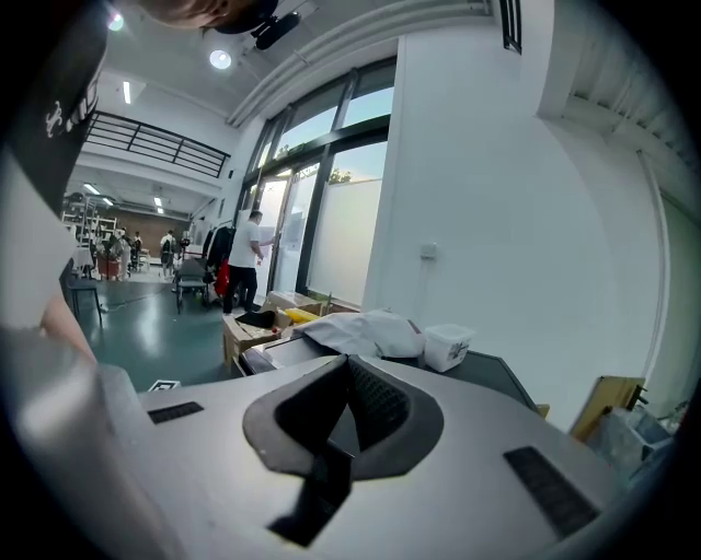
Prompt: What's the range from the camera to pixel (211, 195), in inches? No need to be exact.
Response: 135in

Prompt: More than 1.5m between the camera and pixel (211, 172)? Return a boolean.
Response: true

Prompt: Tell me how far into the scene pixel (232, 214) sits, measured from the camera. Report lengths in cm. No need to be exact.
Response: 320cm

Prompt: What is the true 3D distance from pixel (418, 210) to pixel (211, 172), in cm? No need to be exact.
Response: 547cm

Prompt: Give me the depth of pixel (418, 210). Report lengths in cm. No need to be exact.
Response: 96cm

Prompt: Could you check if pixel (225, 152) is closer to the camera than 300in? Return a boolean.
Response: true

